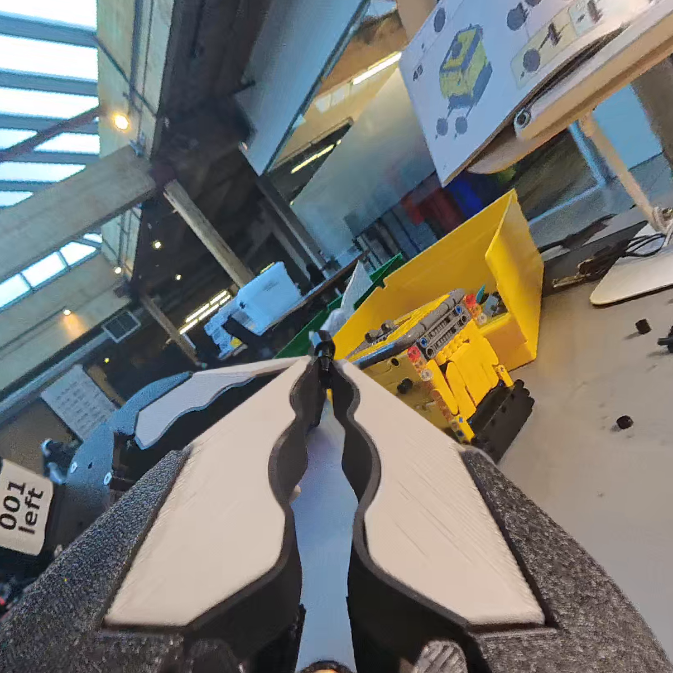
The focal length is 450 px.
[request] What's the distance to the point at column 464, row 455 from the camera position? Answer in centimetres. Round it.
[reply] 9 cm
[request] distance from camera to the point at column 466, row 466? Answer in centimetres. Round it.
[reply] 9 cm
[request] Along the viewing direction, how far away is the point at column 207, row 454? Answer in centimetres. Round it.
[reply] 9 cm
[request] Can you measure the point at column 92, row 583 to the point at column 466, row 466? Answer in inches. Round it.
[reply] 3 in
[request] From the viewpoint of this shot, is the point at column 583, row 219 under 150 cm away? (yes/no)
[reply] no
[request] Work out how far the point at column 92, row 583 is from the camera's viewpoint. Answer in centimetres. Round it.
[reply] 6 cm
